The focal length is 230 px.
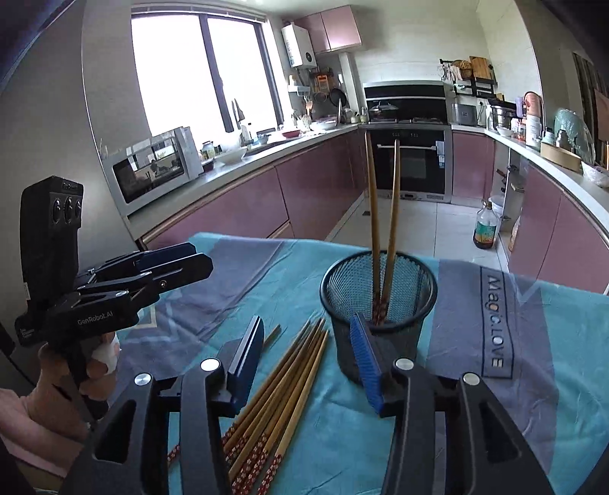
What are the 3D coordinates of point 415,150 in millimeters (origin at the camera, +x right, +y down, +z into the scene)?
(1053, -1091, 1884)

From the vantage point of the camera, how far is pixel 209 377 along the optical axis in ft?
0.228

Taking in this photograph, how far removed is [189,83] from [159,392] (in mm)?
1951

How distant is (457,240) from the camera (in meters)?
1.514

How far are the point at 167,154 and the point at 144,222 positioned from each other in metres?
0.358

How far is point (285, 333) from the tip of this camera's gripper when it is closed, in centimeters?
14.8

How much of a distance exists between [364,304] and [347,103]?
2.893 metres

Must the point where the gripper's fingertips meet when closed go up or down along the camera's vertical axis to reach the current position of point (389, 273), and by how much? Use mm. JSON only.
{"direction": "up", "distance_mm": 28}

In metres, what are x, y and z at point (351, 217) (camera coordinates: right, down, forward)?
(0.420, -0.432, 2.130)

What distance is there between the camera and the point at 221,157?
108.2cm

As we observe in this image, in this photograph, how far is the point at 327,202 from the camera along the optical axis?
1691 millimetres

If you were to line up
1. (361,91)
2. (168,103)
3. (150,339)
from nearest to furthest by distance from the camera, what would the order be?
(150,339), (168,103), (361,91)

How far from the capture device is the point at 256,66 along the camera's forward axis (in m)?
1.674

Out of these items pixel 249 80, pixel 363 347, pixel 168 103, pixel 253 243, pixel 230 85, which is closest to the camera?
pixel 363 347

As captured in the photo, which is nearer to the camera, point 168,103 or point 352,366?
point 352,366

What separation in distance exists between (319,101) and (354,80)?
521 mm

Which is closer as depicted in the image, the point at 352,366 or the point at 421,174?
the point at 352,366

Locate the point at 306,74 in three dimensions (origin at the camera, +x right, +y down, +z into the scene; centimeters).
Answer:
(0.1, -216.1, 202.1)

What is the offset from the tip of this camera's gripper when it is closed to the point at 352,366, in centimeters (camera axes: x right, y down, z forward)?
(4.0, 5.7, 6.6)

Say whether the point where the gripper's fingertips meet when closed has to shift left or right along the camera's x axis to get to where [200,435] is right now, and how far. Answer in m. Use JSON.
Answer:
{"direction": "left", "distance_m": 0.030}

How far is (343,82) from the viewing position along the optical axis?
214.8 centimetres

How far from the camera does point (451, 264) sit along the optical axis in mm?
286

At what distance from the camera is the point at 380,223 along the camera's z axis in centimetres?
195.3

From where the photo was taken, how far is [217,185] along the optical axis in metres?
0.804

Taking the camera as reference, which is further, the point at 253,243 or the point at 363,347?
the point at 253,243

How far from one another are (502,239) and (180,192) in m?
1.927

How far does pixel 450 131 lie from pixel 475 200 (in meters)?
0.736
